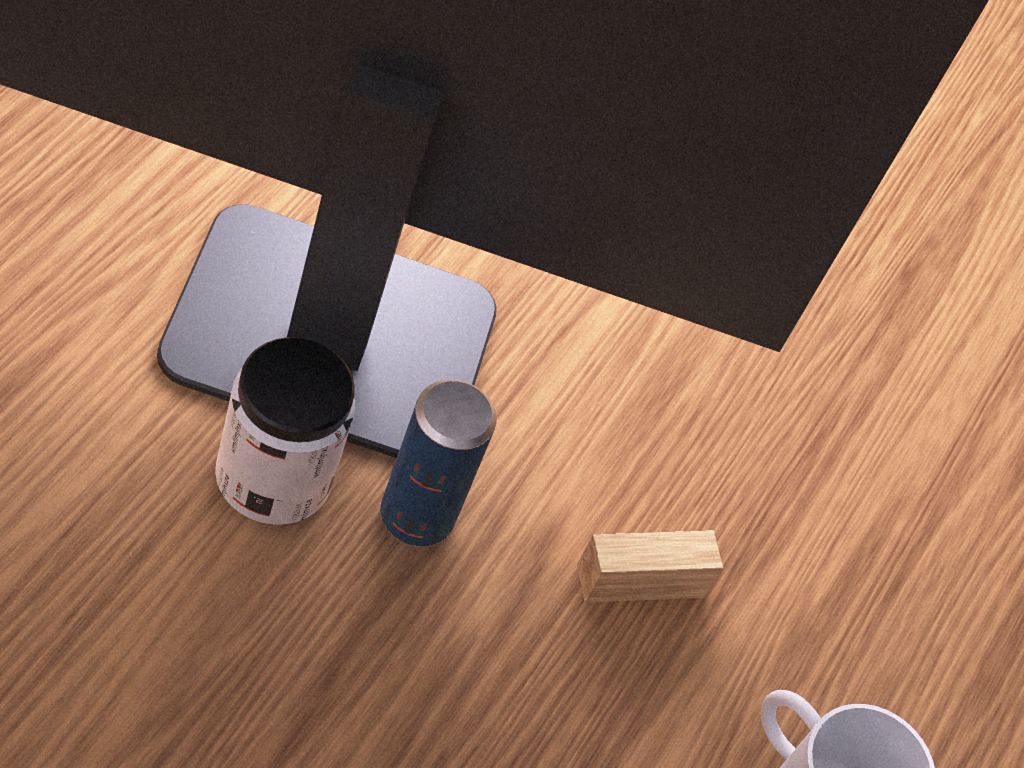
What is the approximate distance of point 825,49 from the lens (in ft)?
3.727

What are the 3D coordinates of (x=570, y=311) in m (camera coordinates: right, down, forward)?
(0.044, -0.055, 1.521)

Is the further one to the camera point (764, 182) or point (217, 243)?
point (217, 243)

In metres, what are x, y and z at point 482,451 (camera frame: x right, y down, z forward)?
(-0.019, 0.043, 1.288)

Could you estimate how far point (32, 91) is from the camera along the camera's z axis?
1.320 m

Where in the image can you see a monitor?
(499, 156)

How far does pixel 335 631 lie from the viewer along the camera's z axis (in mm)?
1322

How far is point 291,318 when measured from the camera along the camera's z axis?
1.401 meters

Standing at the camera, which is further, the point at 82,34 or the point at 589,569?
the point at 589,569

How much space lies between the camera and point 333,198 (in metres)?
1.292

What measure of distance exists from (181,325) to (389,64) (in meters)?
0.293

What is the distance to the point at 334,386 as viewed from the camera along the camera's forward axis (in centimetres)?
128.8

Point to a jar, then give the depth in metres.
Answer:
[285,430], 1.263 metres

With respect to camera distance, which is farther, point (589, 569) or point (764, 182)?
point (589, 569)

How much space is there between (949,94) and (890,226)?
0.588 ft

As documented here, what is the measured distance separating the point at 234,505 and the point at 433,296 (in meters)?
0.239

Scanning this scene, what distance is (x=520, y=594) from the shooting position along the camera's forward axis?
4.498 feet

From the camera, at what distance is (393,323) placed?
1463 mm

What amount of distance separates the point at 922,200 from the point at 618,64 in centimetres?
57.0
